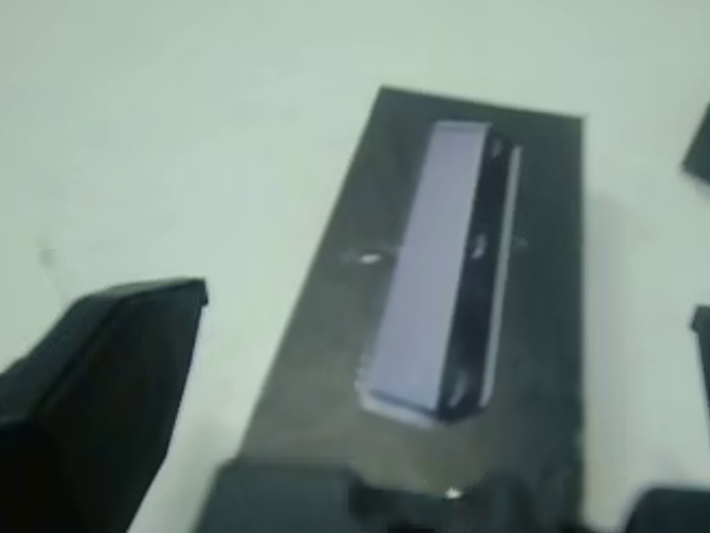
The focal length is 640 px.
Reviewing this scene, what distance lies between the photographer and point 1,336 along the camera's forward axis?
0.15m

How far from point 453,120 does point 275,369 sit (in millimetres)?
83

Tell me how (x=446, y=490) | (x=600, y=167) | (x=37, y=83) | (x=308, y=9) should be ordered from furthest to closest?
(x=308, y=9), (x=37, y=83), (x=600, y=167), (x=446, y=490)

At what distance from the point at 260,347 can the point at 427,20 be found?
0.16 m

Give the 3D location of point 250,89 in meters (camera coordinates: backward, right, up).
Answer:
(-0.218, -0.032, 0.055)

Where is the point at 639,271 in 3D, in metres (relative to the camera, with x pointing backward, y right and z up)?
(-0.159, 0.074, -0.001)

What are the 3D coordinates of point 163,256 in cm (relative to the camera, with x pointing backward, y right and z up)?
(-16.5, -4.6, 0.2)

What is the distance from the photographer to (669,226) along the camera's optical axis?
0.17 meters

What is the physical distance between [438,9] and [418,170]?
140mm

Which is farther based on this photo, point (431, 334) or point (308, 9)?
point (308, 9)

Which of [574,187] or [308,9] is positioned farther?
[308,9]

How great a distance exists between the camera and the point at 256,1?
0.26 m

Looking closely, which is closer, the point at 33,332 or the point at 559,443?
the point at 559,443

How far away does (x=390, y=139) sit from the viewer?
6.10 inches

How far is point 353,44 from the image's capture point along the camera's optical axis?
241 millimetres

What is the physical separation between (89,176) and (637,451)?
15.6 centimetres

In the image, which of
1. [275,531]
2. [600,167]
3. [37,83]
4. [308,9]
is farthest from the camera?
[308,9]

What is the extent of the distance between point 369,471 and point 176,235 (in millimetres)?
97

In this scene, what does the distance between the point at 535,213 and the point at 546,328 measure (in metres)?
0.03

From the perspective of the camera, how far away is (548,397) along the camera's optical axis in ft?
0.33

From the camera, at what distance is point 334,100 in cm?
21.5

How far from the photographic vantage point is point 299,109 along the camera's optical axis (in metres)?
0.21

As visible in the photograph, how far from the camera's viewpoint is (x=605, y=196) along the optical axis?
181 mm
